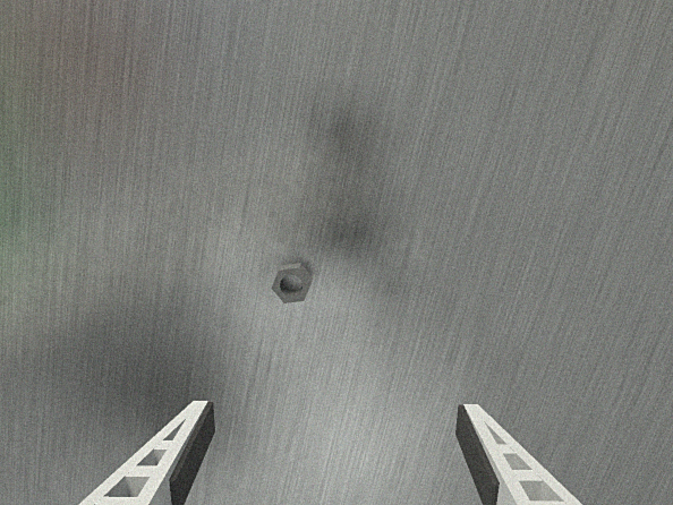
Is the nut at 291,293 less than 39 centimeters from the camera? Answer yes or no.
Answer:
yes
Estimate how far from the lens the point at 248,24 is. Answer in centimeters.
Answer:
Its depth is about 13.8 centimeters.
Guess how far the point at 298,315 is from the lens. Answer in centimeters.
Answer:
That's 16.3 centimeters.
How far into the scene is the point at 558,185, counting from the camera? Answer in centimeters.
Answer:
14.9 centimeters from the camera.
